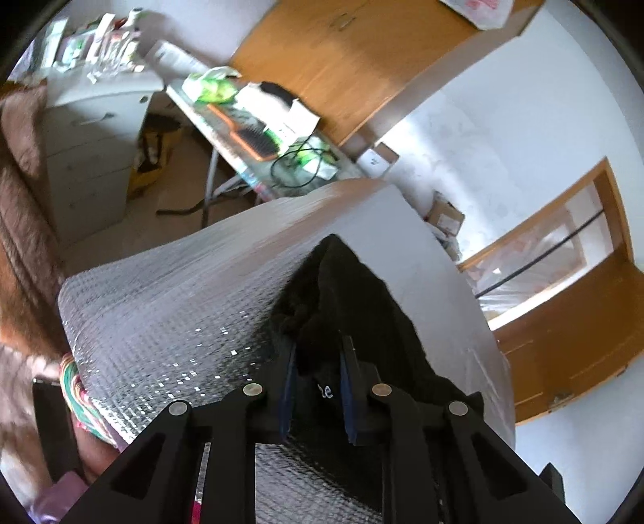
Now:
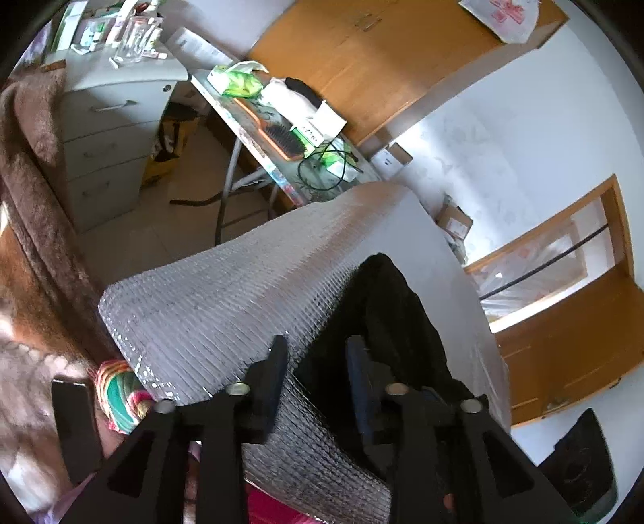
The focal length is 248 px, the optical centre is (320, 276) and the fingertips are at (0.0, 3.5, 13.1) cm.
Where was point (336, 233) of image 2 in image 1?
[294, 222]
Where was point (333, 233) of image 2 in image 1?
[290, 222]
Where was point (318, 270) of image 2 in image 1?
[264, 256]
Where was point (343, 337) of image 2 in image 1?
[296, 324]
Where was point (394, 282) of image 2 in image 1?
[344, 262]
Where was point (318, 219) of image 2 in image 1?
[280, 210]
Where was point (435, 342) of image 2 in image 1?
[410, 335]
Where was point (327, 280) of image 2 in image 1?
[273, 265]
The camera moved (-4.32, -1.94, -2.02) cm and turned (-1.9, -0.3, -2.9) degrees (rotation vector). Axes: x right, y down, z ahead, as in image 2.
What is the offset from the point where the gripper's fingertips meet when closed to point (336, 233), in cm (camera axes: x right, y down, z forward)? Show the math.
Match in image 1: (294, 222)
Lens distortion: small
Without the rotation = (294, 222) rotated by (1.9, 0.3, 2.9) degrees = (298, 212)
Disparity in x = 298 - 336 = -38 px
Pixels from centre = 298 - 320 = -22 px
Depth = (focal length × move right - pixels from centre × move ahead) / disparity = (248 × (-4.32) - (-22) × (-2.02)) / (-38) = (-1071.36 - 44.44) / (-38) = -1115.8 / (-38) = 29.4 cm
Right of the camera = (x - centre x) × depth / focal length = (336 - 320) × 29.4 / 248 = 1.9 cm
Down from the camera = (y - centre y) × depth / focal length = (233 - 276) × 29.4 / 248 = -5.1 cm
Offset = (right, down, depth) - fingertips = (1.9, -5.1, 29.4) - (0.0, 3.5, 13.1) = (1.9, -8.6, 16.3) cm
Between the fingers? no
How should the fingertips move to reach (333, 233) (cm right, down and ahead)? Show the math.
Match in image 1: (290, 222)
Lens distortion: small
Without the rotation = (290, 222) rotated by (1.9, 0.3, 2.9) degrees = (294, 212)
Disparity in x = 294 - 333 = -39 px
Pixels from centre = 294 - 320 = -26 px
Depth = (focal length × move right - pixels from centre × move ahead) / disparity = (248 × (-4.32) - (-26) × (-2.02)) / (-39) = (-1071.36 - 52.52) / (-39) = -1123.88 / (-39) = 28.8 cm
Right of the camera = (x - centre x) × depth / focal length = (333 - 320) × 28.8 / 248 = 1.5 cm
Down from the camera = (y - centre y) × depth / focal length = (233 - 276) × 28.8 / 248 = -5.0 cm
Offset = (right, down, depth) - fingertips = (1.5, -5.0, 28.8) - (0.0, 3.5, 13.1) = (1.5, -8.5, 15.7) cm
Between the fingers? no
